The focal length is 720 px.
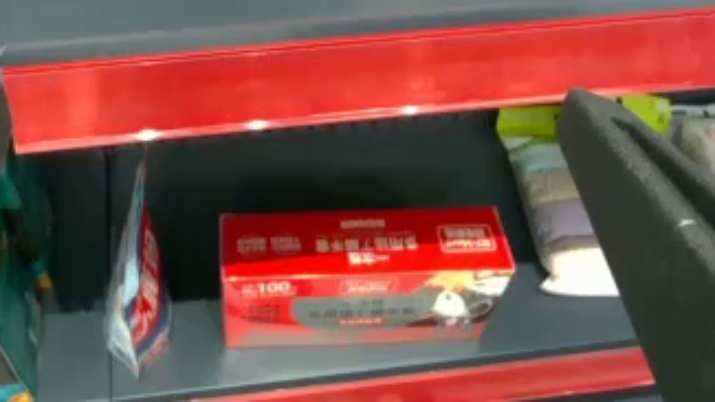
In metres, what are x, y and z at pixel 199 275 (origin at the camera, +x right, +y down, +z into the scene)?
(-0.159, 0.075, 0.713)

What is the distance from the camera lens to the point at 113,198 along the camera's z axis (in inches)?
29.13

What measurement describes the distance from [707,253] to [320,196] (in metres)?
0.693

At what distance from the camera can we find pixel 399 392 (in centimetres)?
69.7

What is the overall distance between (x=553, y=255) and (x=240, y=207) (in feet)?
1.032

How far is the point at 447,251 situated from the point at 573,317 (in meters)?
0.190

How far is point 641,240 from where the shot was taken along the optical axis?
11.1cm

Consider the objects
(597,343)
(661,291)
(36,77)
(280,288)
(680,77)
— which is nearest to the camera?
(661,291)

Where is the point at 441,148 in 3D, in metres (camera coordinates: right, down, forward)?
(0.091, -0.061, 0.842)

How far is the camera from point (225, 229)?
60.1 centimetres

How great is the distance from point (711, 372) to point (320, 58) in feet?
0.802

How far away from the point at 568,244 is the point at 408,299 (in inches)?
8.22

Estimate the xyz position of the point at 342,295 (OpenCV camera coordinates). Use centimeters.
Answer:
(-1.5, 7.8, 61.4)

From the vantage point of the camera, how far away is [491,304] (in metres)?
0.660

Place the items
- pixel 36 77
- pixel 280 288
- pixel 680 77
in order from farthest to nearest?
pixel 280 288 > pixel 680 77 > pixel 36 77

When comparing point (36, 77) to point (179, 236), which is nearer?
point (36, 77)

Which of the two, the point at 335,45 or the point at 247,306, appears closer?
the point at 335,45

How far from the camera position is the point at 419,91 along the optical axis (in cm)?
34.2

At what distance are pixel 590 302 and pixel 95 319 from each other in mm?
477

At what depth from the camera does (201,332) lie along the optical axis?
673mm

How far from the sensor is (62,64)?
0.956 feet

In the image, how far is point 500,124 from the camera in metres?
0.846
